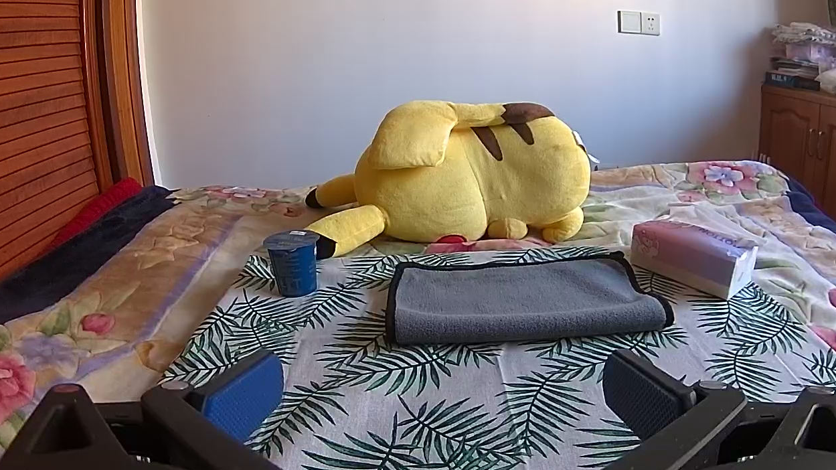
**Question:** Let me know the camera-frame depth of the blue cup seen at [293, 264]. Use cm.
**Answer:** About 53.7cm.

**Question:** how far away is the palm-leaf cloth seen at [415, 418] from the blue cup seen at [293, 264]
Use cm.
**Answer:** Around 25.4cm, point to point.

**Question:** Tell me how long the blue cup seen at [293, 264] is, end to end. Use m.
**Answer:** close to 0.077m

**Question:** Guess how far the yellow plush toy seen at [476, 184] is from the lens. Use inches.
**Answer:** Approximately 29.1in.

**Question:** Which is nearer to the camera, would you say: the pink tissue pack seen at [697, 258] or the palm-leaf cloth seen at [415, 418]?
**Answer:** The palm-leaf cloth is the nearer one.

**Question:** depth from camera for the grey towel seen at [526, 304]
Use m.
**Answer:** About 0.503m.

